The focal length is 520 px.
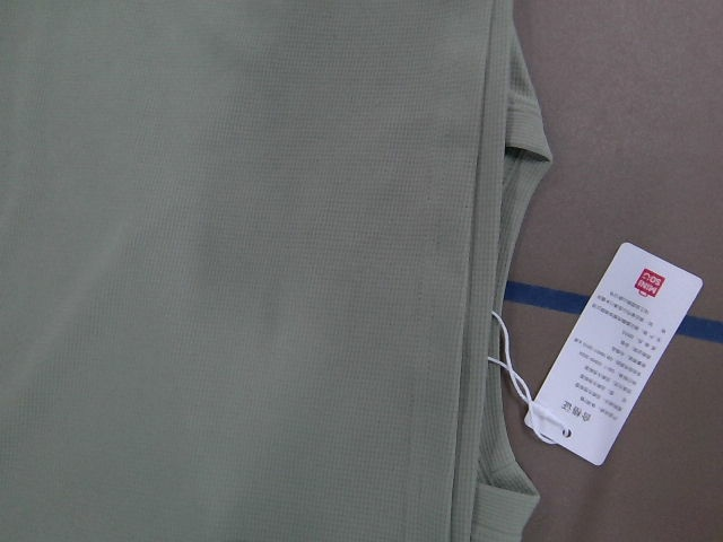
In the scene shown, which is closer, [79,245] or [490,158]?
[490,158]

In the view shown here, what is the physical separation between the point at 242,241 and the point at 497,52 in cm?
16.3

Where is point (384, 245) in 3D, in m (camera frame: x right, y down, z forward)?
(0.011, -0.012, 0.262)

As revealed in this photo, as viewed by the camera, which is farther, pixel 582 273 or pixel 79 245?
pixel 79 245

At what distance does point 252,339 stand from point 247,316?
0.039 ft

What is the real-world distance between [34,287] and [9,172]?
68 mm

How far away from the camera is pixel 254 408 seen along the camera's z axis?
264 millimetres

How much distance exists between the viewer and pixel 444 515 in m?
0.24

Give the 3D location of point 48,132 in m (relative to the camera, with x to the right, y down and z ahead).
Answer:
(-0.178, -0.077, 0.294)

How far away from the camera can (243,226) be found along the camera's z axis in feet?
0.90

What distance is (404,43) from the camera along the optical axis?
0.896 feet

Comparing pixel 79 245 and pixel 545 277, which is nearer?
pixel 545 277

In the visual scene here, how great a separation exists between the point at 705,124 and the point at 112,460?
342 mm

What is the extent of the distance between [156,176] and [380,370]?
0.16 m

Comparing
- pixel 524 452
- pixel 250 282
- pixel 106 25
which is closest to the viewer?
pixel 524 452

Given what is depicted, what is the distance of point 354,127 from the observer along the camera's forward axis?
0.27 meters

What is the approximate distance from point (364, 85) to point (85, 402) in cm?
22.3

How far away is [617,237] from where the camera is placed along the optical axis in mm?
252

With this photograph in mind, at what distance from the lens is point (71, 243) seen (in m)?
0.28

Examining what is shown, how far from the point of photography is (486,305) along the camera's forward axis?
0.25 m

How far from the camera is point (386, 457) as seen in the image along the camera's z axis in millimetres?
253

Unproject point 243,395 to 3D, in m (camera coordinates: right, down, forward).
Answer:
(-0.061, 0.064, 0.265)

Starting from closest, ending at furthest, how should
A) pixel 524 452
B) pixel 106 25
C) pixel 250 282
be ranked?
1. pixel 524 452
2. pixel 250 282
3. pixel 106 25
